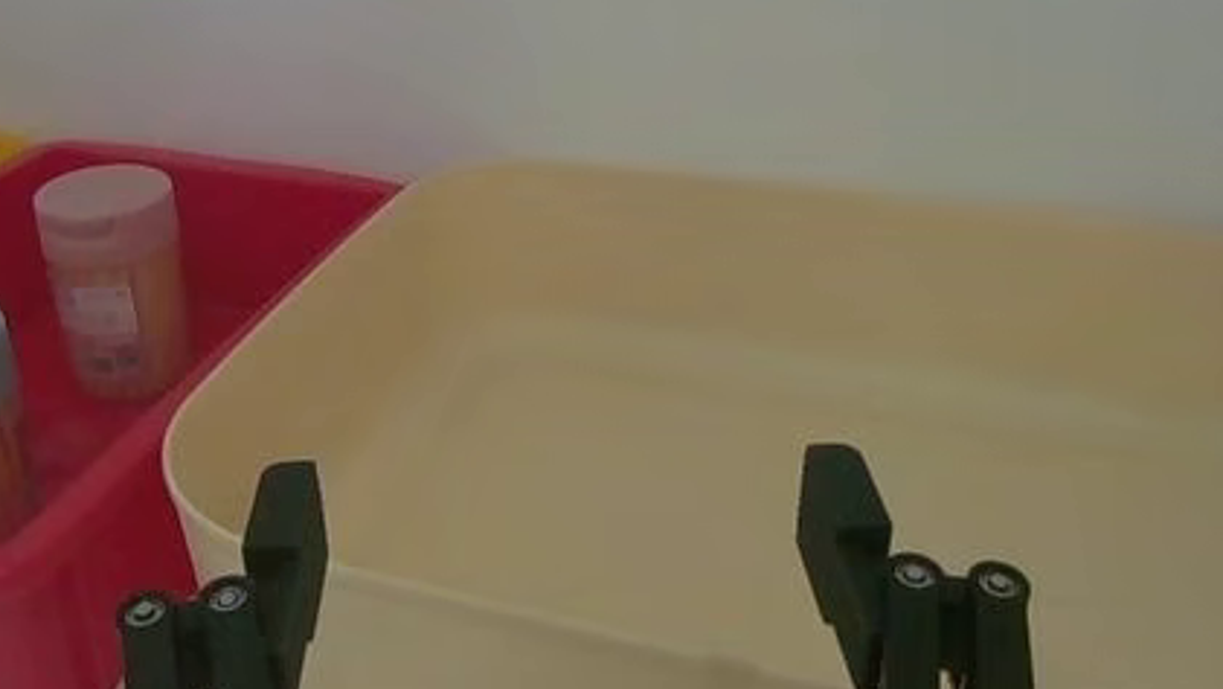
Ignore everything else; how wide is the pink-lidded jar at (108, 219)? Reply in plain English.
Around 4.6 centimetres, I'd say.
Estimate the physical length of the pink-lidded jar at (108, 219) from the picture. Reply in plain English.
Maybe 8.9 centimetres.
